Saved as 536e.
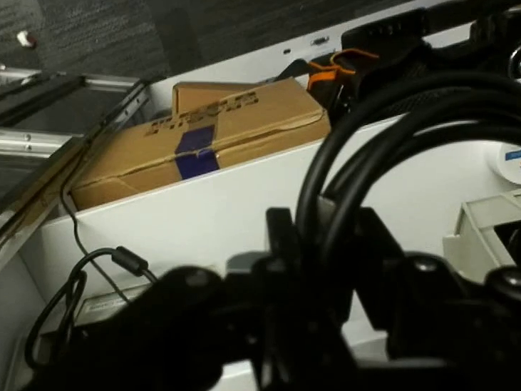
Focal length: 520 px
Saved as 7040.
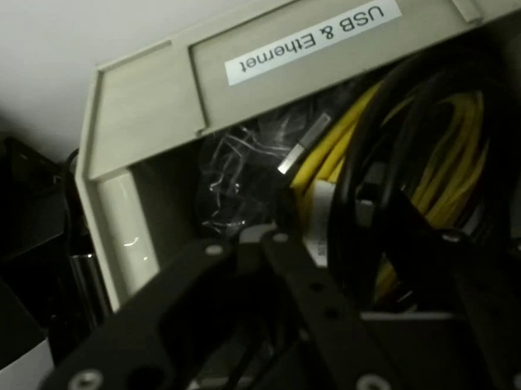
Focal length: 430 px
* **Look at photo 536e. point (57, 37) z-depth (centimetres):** 141
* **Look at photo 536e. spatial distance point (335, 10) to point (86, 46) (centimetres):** 67
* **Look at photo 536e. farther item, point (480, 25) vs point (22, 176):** point (480, 25)
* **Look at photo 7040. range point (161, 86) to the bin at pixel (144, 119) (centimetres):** 2
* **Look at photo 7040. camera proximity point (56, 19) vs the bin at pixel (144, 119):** bin at pixel (144, 119)
